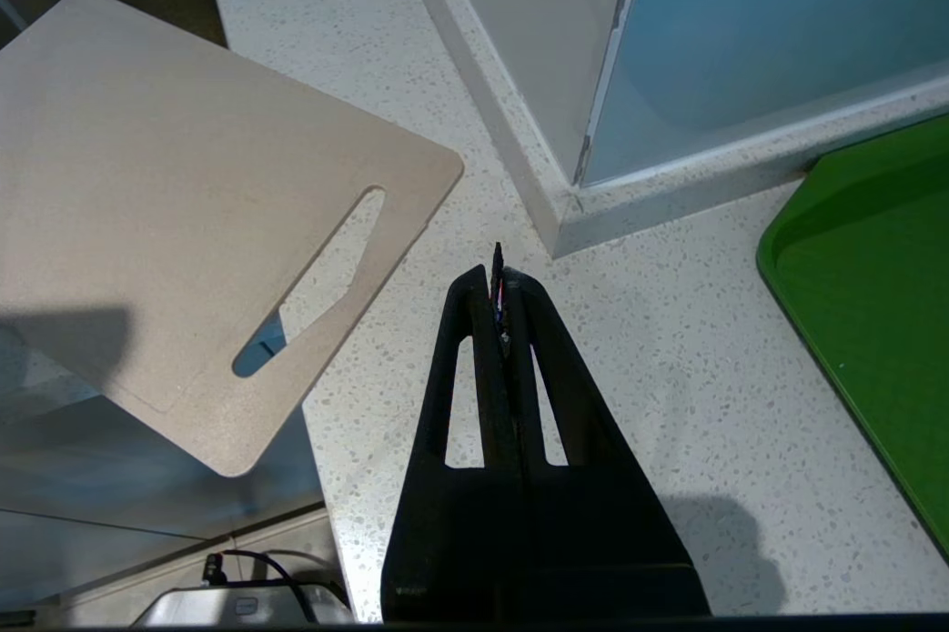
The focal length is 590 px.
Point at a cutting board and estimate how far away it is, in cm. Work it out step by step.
Pixel: (122, 187)
Edges: (38, 349), (238, 57)
Span in the image = sqrt((238 - 38)**2 + (349 - 57)**2) = 354 px
Physical span ~ 24.5 cm
Depth = focal length * physical span / span in the image = 590 * 24.5 / 354 = 40.8 cm
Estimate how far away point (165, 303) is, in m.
0.35
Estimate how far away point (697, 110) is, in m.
0.28
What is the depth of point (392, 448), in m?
0.32
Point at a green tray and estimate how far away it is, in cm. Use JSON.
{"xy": [890, 246], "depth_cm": 34.3}
